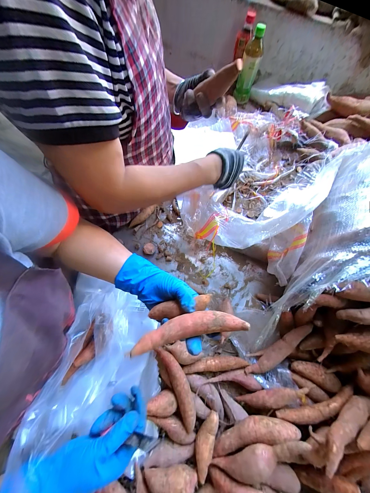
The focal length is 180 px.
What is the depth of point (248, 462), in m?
0.29
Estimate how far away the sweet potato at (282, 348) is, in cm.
38.6
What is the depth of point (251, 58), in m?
0.62
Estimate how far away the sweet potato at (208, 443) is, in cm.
33.4
